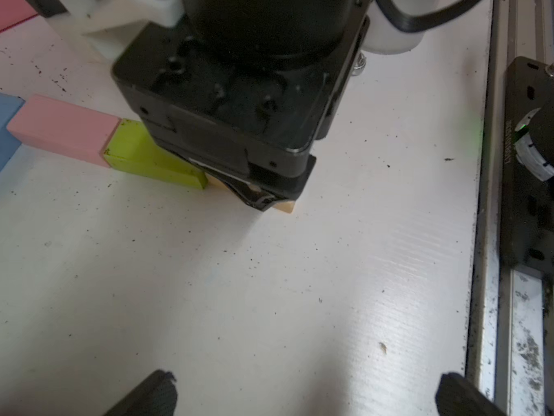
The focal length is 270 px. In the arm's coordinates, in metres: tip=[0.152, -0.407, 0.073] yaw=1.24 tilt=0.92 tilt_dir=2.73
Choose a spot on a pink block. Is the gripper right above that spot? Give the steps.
Pink block: pixel (63, 128)
Where the gripper would land: (297, 379)
Error right in the picture ≈ -0.151 m
Error up in the picture ≈ 0.133 m
Picture right, in the arm's axes = (cos(yaw), sin(yaw)) = (cos(1.24), sin(1.24)) = (0.325, 0.946)
Picture up, in the arm's axes = (-sin(yaw), cos(yaw)) = (-0.946, 0.325)
Move = error right * picture right + error up * picture up = -0.151 * (0.325, 0.946) + 0.133 * (-0.946, 0.325) = (-0.175, -0.100) m
New position = tip + move = (0.152, -0.407) + (-0.175, -0.100) = (-0.023, -0.507) m
Distance to move = sqrt((-0.175)^2 + (-0.100)^2) = 0.202 m
Lined up (within 0.02 m)? 0.202 >= 0.02, so no
